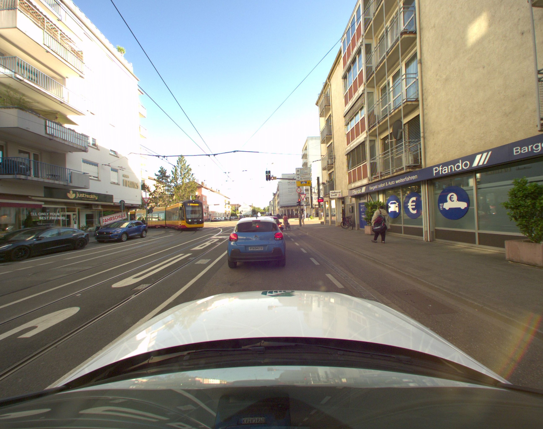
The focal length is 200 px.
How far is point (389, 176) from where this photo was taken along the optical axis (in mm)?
9730

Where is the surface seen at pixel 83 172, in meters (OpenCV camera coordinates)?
(-15.80, -3.30, 16.75)

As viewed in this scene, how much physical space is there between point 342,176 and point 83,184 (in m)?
20.0

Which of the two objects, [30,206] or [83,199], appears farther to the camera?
[83,199]

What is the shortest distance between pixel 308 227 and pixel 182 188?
49.2 m

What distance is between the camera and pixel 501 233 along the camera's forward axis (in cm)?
576

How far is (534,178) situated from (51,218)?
24629 mm

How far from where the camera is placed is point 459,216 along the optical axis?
7017 millimetres

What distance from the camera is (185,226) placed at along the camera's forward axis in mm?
22295

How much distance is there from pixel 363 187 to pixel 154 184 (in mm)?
59692

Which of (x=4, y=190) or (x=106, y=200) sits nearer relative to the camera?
(x=4, y=190)

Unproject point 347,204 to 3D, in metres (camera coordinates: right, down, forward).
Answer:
(5.92, -0.73, 16.59)

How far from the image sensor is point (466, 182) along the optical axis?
1023 centimetres

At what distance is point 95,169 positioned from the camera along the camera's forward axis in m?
18.0

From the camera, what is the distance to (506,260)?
193 inches

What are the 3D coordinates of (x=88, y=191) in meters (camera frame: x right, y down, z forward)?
(-15.72, -1.76, 17.05)

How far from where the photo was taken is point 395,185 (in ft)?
31.2

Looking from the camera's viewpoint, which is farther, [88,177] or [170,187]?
[170,187]

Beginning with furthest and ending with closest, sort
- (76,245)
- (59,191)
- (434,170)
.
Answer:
(59,191) > (76,245) > (434,170)

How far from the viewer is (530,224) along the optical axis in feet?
14.8

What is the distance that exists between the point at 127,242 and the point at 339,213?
17193 mm

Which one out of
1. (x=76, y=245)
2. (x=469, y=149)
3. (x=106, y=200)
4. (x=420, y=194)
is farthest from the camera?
(x=106, y=200)

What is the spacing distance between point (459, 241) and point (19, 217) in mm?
23378
